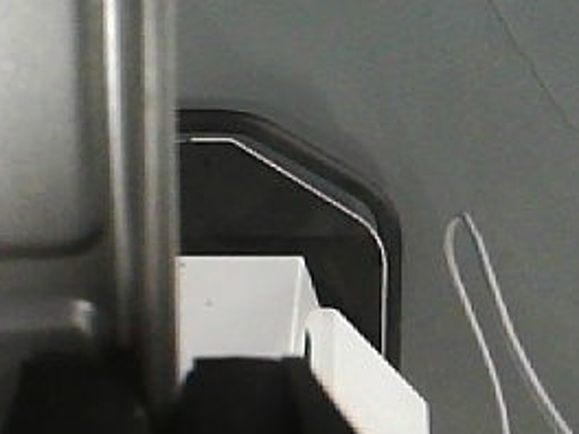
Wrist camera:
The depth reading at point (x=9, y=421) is 3.9 in.
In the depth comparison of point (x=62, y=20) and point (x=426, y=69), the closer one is point (x=62, y=20).
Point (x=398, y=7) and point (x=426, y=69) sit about 2.3 in from each other.
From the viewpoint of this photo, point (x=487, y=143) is 38.4 in away.
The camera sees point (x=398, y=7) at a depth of 36.6 in.
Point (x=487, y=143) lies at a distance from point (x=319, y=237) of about 6.6 in.
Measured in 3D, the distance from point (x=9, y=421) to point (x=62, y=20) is 1.6 in.
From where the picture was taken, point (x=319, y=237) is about 38.7 in away.
